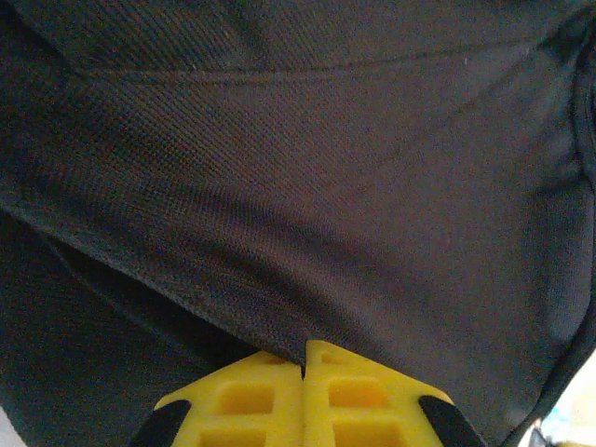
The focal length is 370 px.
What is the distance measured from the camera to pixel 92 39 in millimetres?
64

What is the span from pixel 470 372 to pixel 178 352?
0.465 feet

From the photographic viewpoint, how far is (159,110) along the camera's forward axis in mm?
70

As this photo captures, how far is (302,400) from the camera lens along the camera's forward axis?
64 mm

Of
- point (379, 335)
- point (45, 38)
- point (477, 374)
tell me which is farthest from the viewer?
point (477, 374)

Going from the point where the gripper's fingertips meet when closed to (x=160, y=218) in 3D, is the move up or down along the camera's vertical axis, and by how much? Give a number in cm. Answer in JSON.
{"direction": "up", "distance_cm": 3.6}

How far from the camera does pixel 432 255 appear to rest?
0.490 feet

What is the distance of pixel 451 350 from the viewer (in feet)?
0.523

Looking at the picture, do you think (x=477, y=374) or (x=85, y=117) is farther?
(x=477, y=374)

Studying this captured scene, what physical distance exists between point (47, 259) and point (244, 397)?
4.8 centimetres

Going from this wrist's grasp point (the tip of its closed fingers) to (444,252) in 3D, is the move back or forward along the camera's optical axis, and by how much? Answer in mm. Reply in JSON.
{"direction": "forward", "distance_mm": 61}

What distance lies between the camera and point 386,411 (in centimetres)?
6.0

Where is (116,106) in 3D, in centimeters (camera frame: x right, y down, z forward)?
(-3.3, -2.1, 6.6)

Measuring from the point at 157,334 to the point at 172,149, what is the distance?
0.041 m

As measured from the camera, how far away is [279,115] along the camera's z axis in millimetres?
91

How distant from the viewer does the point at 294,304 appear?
0.095 metres

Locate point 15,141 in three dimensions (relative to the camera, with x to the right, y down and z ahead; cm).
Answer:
(-5.0, -1.4, 6.4)

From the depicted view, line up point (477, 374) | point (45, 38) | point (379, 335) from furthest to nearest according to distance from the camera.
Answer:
point (477, 374) > point (379, 335) > point (45, 38)

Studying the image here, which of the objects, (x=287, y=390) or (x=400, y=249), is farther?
(x=400, y=249)

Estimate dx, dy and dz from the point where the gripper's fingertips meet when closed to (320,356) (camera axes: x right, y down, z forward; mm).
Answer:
(3, -6, -13)

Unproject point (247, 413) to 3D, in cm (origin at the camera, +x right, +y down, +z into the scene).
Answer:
(-1.0, 3.7, 7.1)

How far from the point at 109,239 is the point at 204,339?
3.3cm

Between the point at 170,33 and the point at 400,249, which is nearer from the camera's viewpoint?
the point at 170,33

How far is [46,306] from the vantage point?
0.246ft

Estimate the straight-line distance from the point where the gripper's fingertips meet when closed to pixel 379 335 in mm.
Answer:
40

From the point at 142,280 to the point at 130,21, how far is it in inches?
1.90
